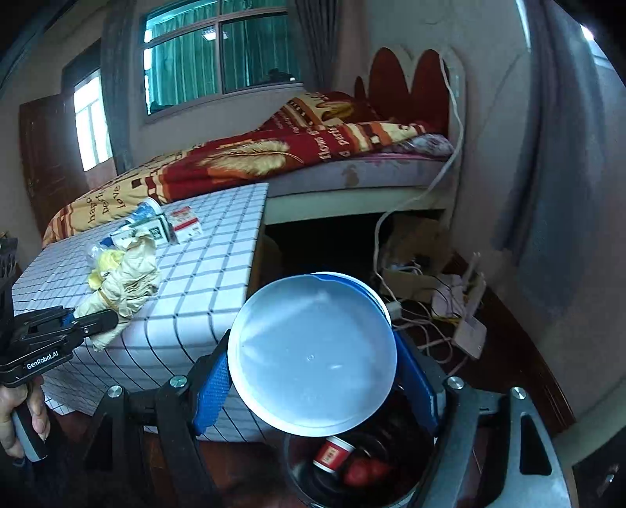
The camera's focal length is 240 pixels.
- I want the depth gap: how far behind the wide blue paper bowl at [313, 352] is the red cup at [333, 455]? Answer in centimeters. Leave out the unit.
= 29.9
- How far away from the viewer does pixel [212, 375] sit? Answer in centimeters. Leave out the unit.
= 7.9
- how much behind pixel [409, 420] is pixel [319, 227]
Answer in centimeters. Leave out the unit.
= 84.3
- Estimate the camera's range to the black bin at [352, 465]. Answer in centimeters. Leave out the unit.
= 38.2
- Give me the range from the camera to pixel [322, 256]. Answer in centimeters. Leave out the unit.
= 108.5
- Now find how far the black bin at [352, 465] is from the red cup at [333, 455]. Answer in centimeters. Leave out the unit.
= 5.2
